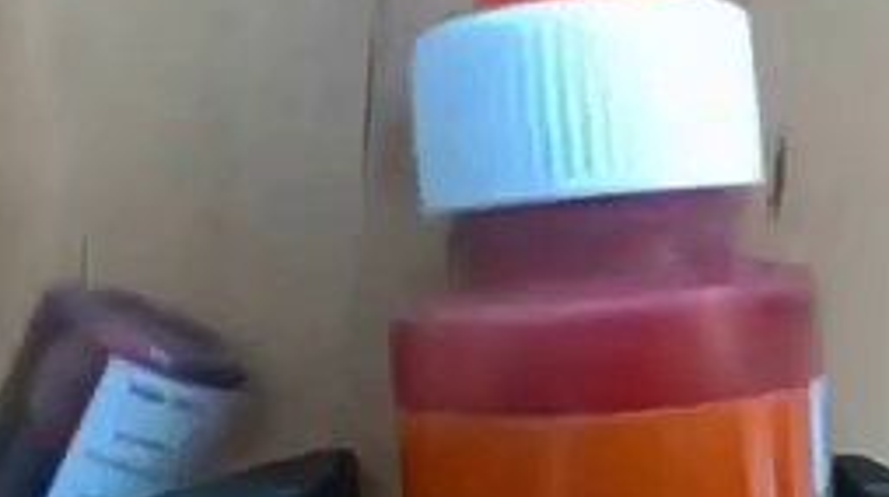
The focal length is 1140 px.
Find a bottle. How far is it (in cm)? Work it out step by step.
Location: (607, 369)
Edge pixels: (393, 337), (812, 307)
Size in the image = sqrt((812 - 393)**2 + (337 - 307)**2) = 420 px
Actual size ~ 3.2 cm
Distance from the camera = focal length * actual size / size in the image = 1140 * 3.2 / 420 = 8.7 cm
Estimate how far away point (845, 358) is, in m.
0.111
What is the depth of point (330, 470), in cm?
10.1
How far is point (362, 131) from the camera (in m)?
0.110
